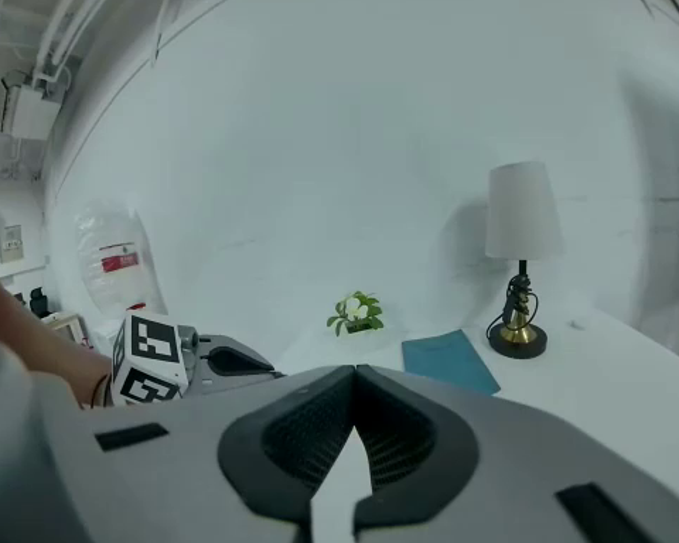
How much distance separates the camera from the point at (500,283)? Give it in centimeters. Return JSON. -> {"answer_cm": 45.9}
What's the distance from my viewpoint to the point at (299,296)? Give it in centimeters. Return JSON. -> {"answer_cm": 63.3}
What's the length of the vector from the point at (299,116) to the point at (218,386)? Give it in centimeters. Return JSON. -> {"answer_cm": 63.6}
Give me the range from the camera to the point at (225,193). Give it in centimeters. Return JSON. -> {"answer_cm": 63.4}
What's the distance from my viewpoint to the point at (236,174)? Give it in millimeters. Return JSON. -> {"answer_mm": 608}
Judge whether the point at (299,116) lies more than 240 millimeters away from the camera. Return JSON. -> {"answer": true}
